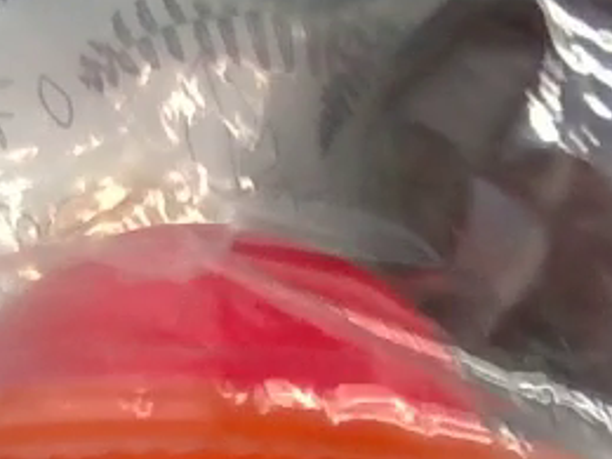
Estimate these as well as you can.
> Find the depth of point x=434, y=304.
0.177 meters
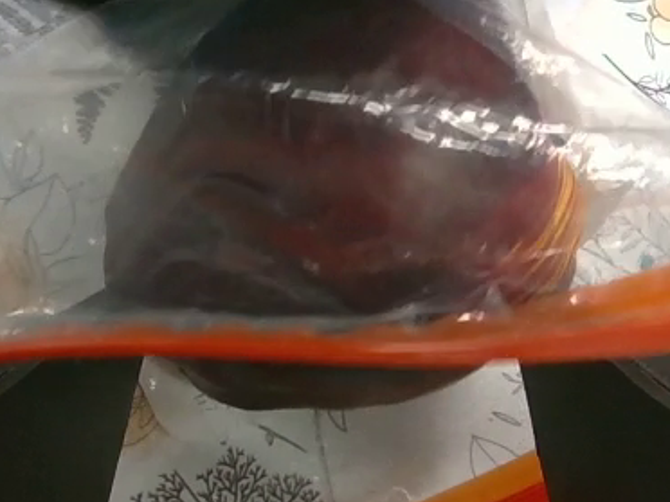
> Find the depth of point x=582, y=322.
0.117 meters
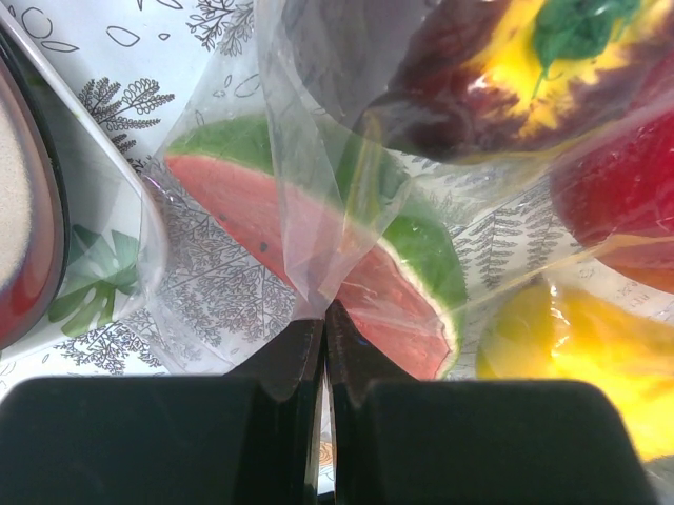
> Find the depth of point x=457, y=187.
0.147 meters
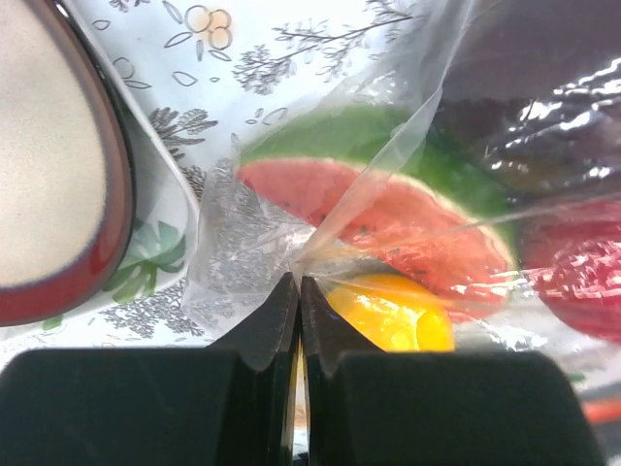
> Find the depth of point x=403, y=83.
0.143 meters
